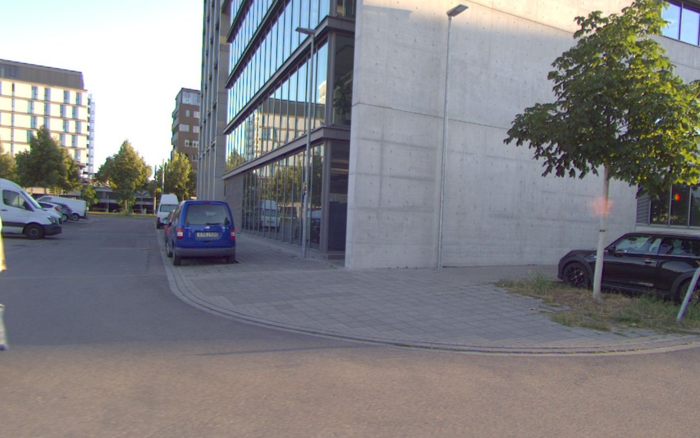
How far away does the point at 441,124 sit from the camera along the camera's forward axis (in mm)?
13650

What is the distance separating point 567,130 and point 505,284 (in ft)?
10.7

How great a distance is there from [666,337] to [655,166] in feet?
14.5

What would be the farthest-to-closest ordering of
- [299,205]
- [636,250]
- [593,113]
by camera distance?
[299,205], [636,250], [593,113]

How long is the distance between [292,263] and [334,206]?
6.35 meters

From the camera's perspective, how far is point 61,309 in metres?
6.81

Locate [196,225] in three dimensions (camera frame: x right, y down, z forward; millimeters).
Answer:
(-4272, 157, 13009)

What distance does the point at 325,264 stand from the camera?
1250cm

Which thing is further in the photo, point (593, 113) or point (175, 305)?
point (593, 113)

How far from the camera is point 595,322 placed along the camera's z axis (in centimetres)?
723

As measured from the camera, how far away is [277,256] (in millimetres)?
14371

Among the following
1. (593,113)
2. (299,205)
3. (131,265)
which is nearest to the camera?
(593,113)

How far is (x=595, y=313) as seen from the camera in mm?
7841

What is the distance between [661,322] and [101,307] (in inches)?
338

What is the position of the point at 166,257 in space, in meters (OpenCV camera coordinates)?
(-5.61, 1.13, 14.26)

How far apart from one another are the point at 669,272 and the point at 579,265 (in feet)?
6.49

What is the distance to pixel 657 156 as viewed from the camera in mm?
8956

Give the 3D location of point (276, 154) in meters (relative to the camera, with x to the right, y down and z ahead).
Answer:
(-3.38, -2.79, 21.50)

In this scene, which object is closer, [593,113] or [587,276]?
[593,113]

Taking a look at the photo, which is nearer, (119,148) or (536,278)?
(536,278)

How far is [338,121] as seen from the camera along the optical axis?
15956 millimetres

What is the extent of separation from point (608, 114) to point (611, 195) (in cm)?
947

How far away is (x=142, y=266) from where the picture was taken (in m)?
12.0
